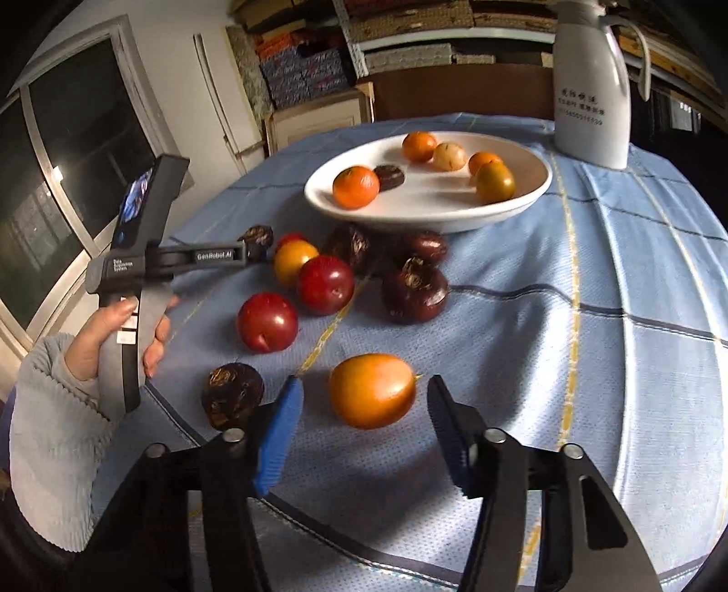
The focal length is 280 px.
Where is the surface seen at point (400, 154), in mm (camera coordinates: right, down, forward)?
(47, -215, 344)

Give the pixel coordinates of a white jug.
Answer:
(587, 91)

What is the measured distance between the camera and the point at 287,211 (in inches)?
13.09

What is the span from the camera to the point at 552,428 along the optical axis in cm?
10.5

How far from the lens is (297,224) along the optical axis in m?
0.299

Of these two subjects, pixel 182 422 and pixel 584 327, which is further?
pixel 182 422

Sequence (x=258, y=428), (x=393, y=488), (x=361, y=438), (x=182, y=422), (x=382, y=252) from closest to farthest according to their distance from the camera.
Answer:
(x=258, y=428), (x=393, y=488), (x=361, y=438), (x=182, y=422), (x=382, y=252)

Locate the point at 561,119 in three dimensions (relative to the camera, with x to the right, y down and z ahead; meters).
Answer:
(0.307, -0.299, 0.281)

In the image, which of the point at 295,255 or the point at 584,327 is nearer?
the point at 584,327

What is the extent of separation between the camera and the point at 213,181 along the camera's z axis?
1169 millimetres

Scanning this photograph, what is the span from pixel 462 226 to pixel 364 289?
0.084 m

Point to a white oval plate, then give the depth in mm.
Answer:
[432,196], 255 mm

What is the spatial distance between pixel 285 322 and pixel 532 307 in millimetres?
153

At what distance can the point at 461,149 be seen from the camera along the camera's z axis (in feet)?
0.892

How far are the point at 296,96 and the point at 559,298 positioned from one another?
166.2 centimetres

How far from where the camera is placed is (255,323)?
162mm

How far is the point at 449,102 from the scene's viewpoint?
35.73 inches

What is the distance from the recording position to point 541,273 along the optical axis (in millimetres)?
169

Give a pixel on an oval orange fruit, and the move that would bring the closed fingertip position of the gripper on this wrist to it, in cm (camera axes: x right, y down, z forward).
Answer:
(372, 390), offset (0.2, -0.3, -1.6)

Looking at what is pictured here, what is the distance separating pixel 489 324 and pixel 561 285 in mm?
65
